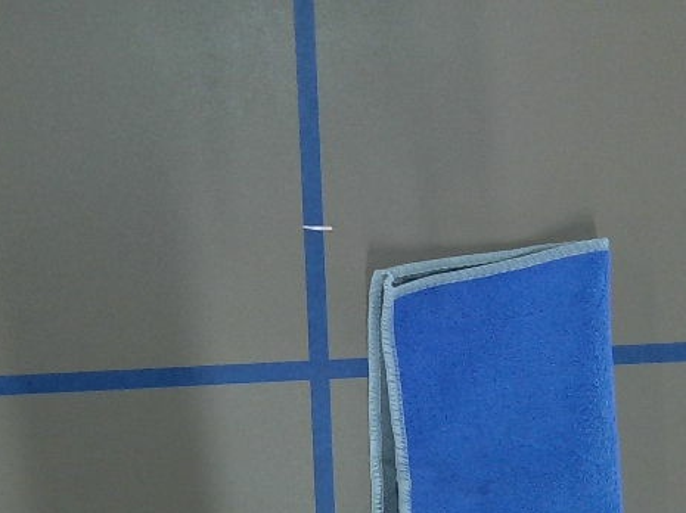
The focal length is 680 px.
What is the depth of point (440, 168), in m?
0.343
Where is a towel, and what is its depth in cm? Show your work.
Location: (494, 441)
Edges: (371, 476), (618, 473)
Size in pixels = sqrt((618 - 371)^2 + (476 - 473)^2) = 247 px
Real size ≈ 12.5 cm
Distance = focal length * real size / size in pixels = 680 * 12.5 / 247 = 34.4 cm
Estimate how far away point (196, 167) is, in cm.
34.1
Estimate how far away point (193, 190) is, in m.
0.341
